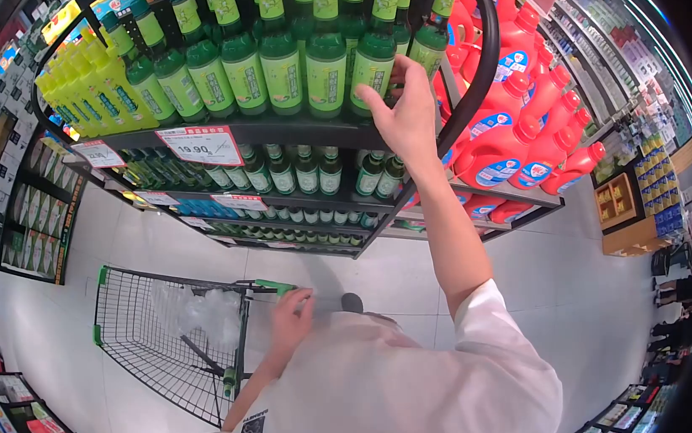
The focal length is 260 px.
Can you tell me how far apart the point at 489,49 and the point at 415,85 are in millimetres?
103

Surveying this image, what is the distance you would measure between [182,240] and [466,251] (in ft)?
5.72

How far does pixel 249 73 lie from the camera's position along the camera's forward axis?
0.27m

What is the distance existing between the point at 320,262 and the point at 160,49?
139.1 centimetres

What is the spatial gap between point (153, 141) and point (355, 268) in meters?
1.29

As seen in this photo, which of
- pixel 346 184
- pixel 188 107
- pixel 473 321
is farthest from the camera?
pixel 346 184

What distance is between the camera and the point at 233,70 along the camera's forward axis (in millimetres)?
263

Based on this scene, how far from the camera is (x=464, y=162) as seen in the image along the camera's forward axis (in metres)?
0.71

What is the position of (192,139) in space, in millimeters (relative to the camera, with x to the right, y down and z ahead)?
(-248, -127, 353)

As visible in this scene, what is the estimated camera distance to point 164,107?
0.983 ft

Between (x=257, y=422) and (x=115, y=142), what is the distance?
0.63 m

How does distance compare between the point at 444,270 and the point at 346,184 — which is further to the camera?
the point at 346,184

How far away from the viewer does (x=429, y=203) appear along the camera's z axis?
0.31 meters

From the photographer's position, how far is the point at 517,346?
0.21 meters

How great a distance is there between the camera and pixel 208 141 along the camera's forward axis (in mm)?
363

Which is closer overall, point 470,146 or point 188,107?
point 188,107

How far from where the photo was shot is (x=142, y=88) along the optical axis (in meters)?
0.25

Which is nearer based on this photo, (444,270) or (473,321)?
(473,321)

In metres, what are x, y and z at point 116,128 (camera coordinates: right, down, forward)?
(-0.428, -0.171, 0.321)

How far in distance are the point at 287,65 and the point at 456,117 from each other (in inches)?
8.92

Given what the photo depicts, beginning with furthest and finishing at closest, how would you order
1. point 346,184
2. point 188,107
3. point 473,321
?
1. point 346,184
2. point 188,107
3. point 473,321

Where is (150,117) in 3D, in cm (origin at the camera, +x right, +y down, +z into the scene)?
(-32.2, -16.8, 31.8)

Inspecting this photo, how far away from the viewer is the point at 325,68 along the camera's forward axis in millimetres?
267
